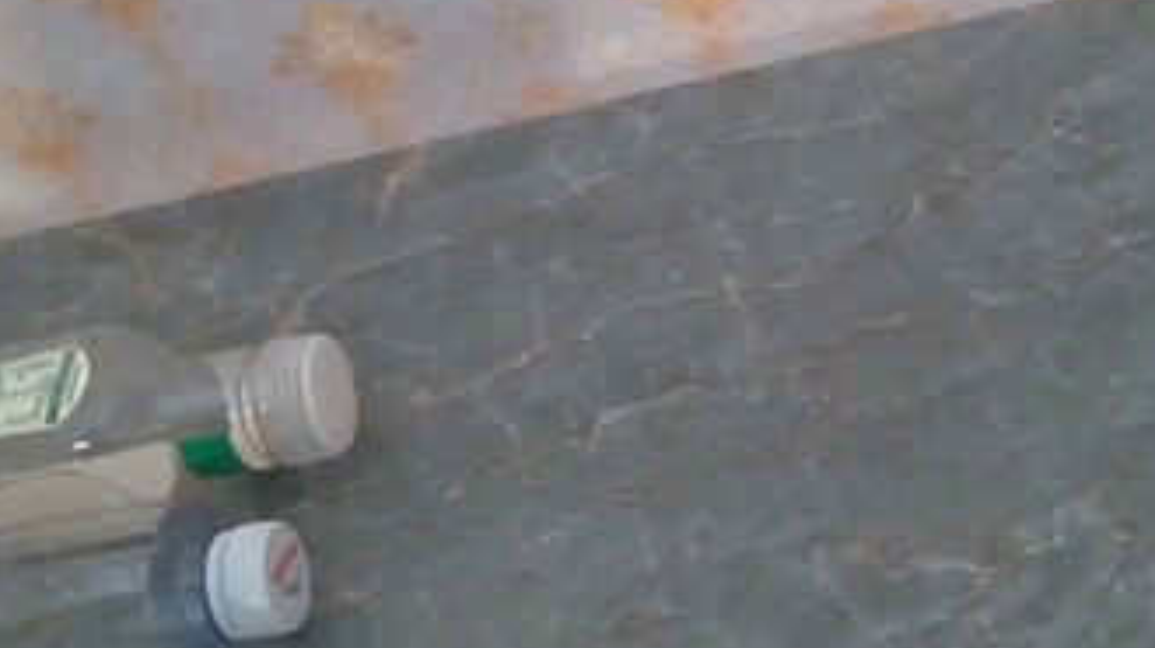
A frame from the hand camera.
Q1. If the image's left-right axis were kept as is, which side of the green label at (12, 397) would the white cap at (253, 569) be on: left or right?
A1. right

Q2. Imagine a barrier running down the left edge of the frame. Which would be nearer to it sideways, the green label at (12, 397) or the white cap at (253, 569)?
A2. the green label

